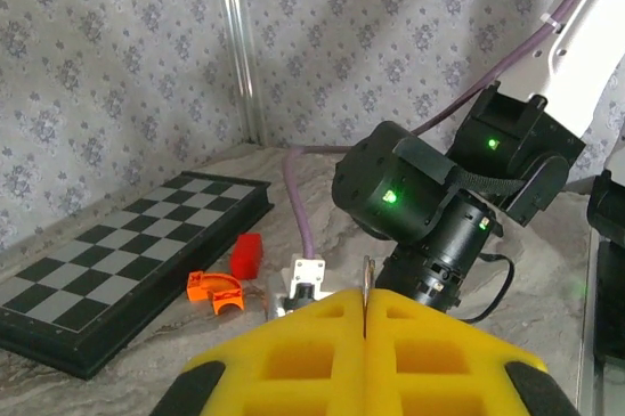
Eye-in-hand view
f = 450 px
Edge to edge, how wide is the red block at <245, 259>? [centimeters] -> My estimate is 3.9 centimeters.
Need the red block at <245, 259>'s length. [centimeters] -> It comes to about 6.1 centimeters.
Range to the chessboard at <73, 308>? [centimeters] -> Looks like 46.7 centimeters.
